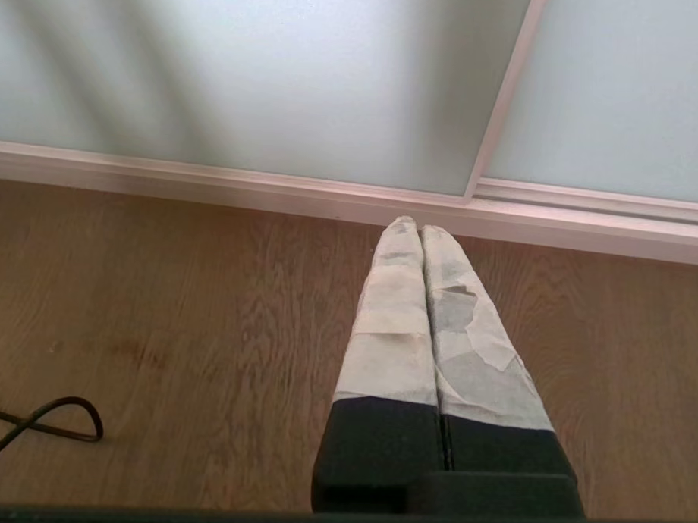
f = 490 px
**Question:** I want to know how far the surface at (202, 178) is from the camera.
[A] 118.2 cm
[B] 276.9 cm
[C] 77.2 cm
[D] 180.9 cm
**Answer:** [C] 77.2 cm

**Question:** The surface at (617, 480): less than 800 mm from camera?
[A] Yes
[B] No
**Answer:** [A] Yes

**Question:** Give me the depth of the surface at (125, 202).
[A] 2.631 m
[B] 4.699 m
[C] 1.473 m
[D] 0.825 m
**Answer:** [D] 0.825 m

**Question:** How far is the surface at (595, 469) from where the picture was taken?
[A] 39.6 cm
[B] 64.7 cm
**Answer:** [B] 64.7 cm

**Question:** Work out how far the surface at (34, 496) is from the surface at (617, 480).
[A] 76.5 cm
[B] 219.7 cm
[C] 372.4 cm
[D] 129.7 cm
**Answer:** [A] 76.5 cm

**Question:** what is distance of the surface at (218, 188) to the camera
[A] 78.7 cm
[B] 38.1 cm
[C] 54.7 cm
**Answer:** [A] 78.7 cm

